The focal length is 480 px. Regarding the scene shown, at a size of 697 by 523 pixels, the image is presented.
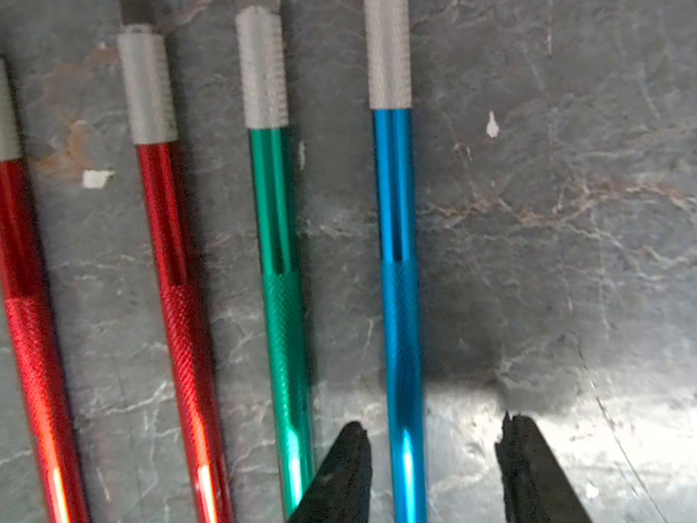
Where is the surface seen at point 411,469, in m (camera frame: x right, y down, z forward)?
(0.015, 0.041, 0.109)

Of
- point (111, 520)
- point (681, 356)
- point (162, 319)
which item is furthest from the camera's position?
point (111, 520)

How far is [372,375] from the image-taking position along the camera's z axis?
0.366 feet

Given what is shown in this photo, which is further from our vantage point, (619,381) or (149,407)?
(149,407)

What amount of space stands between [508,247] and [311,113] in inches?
1.86

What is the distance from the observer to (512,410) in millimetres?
105

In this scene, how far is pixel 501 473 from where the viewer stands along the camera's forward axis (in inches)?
4.34

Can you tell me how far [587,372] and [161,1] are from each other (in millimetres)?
112

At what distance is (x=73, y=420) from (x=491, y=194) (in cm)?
11.3

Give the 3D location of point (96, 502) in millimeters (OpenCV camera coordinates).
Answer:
(-60, 54, 143)

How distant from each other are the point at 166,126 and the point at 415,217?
5.2cm

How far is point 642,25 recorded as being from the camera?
0.074m

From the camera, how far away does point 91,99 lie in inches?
4.28

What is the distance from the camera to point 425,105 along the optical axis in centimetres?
9.0

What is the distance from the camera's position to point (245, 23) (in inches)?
3.45

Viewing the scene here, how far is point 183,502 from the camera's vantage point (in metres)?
0.136

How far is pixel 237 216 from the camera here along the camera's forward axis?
108mm

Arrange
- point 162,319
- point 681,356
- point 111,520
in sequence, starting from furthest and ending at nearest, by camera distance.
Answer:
point 111,520, point 162,319, point 681,356

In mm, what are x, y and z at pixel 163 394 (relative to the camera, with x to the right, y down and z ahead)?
(-41, 28, 128)

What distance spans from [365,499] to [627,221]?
2.93 inches

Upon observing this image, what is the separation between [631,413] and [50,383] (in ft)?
0.428

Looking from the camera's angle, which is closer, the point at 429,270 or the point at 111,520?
the point at 429,270

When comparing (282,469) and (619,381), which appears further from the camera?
(282,469)
